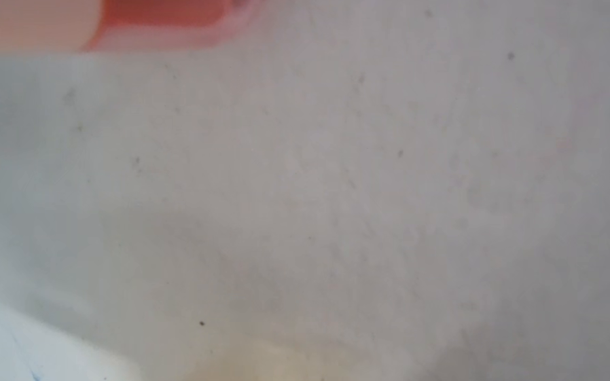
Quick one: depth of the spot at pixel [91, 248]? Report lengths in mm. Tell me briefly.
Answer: Somewhere near 146 millimeters.
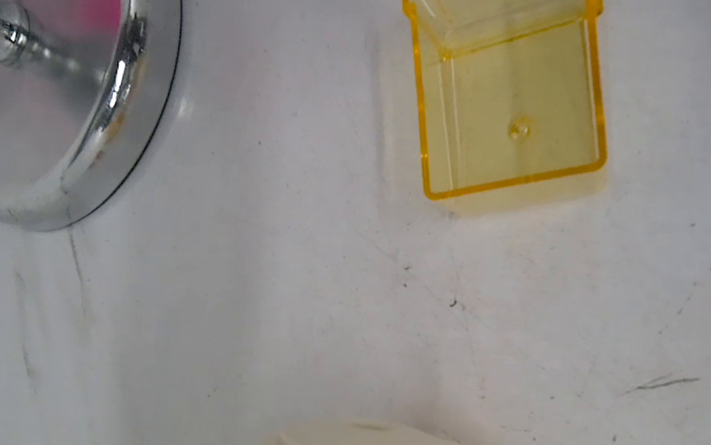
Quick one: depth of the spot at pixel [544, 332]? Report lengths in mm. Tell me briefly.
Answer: Somewhere near 148 millimeters.
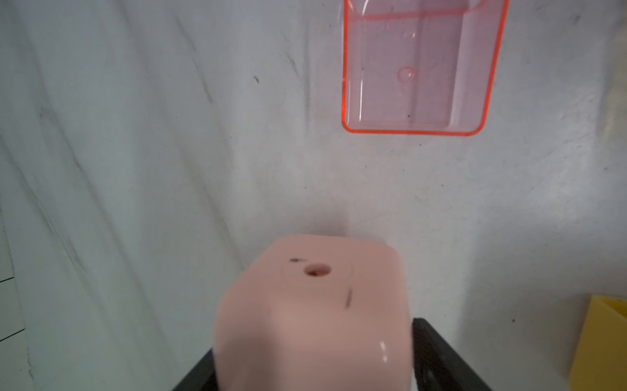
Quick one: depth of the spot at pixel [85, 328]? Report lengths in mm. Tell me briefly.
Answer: Somewhere near 190 millimeters.
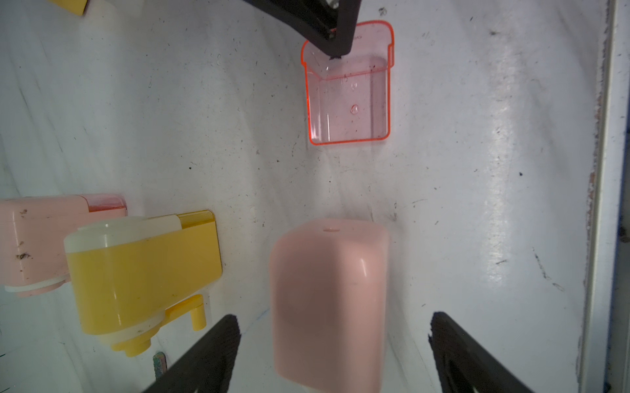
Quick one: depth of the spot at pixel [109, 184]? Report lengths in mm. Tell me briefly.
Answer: Somewhere near 233 millimeters.
